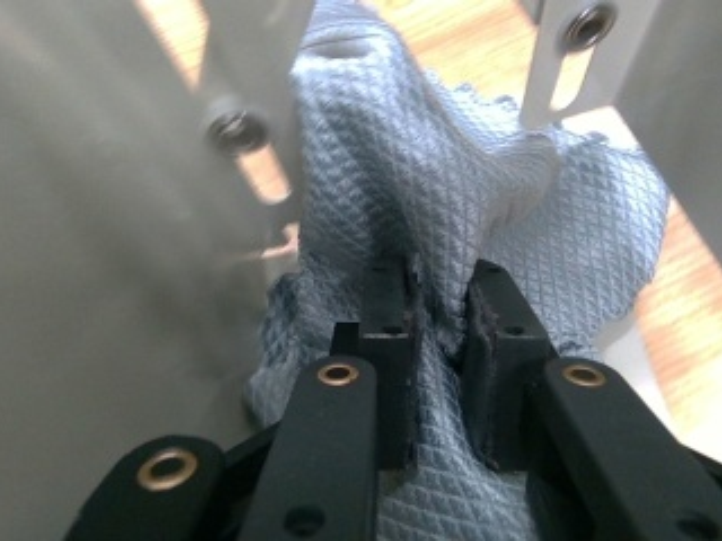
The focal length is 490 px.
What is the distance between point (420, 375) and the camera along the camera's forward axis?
0.288ft

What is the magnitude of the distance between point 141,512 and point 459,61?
0.460 ft

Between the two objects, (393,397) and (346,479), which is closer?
(346,479)

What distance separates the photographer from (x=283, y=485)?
0.172 ft

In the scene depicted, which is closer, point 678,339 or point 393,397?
point 393,397

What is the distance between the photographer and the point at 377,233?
96mm

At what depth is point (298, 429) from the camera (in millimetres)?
60

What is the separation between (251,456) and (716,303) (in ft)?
0.355

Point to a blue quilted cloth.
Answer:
[492,192]

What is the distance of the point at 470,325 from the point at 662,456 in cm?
3.9

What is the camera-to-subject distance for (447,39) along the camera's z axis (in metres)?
0.151

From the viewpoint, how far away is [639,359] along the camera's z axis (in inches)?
4.25

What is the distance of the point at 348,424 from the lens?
6.1 cm

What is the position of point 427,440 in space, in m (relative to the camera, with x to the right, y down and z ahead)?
(0.011, 0.029, 0.082)

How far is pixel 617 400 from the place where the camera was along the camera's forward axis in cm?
6.2

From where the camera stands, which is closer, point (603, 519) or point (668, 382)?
point (603, 519)

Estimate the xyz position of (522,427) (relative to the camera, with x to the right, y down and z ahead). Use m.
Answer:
(0.026, 0.025, 0.076)

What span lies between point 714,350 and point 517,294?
0.188ft
